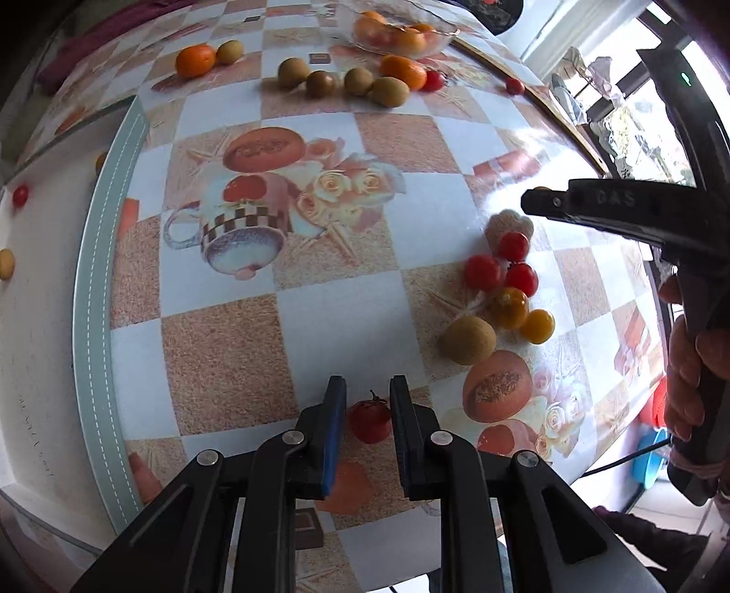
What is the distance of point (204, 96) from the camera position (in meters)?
0.147

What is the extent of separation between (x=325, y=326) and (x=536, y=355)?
0.132 m

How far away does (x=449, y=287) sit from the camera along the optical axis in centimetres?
15.2

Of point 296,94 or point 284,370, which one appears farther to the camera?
point 296,94

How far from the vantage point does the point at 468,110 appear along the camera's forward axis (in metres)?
0.194

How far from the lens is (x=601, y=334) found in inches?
6.85

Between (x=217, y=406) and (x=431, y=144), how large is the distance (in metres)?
0.211

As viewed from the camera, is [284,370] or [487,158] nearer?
[284,370]

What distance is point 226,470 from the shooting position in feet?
0.204

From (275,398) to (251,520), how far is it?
0.270 ft

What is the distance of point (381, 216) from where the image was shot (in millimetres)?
152

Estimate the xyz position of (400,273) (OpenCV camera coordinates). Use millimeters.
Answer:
(17, -20, 147)

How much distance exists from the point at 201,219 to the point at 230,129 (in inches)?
2.92

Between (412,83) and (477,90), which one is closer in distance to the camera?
(412,83)

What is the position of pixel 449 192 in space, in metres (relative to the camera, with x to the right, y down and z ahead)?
(0.053, -0.077, 0.166)

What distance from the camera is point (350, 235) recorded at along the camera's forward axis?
146 millimetres

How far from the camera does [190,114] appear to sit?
0.142 metres

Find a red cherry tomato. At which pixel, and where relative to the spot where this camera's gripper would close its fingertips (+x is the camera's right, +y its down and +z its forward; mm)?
(370, 421), offset (2, 12, -17)

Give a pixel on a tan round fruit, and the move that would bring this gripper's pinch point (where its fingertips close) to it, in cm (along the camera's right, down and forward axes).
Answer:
(467, 340), offset (4.8, -2.1, -0.4)
